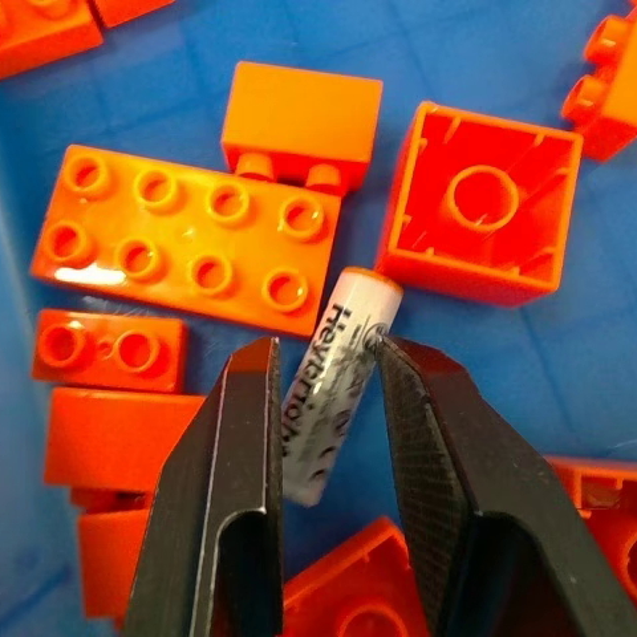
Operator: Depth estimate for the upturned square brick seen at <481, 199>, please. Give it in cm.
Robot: Approximately 10.8 cm.
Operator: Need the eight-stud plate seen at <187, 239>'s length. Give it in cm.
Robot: Approximately 6.1 cm.
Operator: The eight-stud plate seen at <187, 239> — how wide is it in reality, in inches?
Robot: Approximately 1.2 in.
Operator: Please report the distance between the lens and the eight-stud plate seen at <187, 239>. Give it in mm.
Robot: Approximately 111 mm.
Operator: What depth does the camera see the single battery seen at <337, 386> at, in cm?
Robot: Approximately 10.4 cm.
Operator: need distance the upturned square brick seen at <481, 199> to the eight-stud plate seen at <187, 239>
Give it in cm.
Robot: Approximately 6.1 cm.
